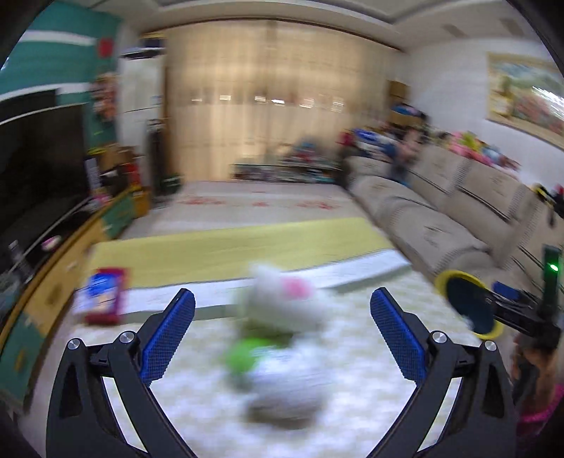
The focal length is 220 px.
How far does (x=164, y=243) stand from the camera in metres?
0.347

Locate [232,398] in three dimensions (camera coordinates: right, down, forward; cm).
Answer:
(-4.8, 17.0, 17.1)

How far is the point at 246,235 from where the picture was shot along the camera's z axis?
39.3 centimetres

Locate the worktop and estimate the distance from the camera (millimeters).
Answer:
(370, 352), 221 millimeters

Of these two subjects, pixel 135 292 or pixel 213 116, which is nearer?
pixel 135 292

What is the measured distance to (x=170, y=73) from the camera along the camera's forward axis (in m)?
1.900

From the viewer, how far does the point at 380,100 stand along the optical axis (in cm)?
233.2

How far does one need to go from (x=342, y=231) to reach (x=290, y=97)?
255.7 centimetres

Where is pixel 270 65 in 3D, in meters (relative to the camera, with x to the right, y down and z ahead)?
(-0.111, -2.065, 2.074)

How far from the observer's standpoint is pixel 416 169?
6.086 feet

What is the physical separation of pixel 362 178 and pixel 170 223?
178.1 cm

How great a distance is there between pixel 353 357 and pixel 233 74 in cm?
288.7

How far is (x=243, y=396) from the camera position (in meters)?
0.174

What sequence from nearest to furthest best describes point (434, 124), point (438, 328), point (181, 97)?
point (438, 328), point (434, 124), point (181, 97)

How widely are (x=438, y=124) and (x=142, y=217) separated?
133.32 inches

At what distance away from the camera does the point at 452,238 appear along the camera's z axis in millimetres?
968

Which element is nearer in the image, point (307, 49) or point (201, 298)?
point (201, 298)

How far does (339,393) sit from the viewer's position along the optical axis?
0.584 ft
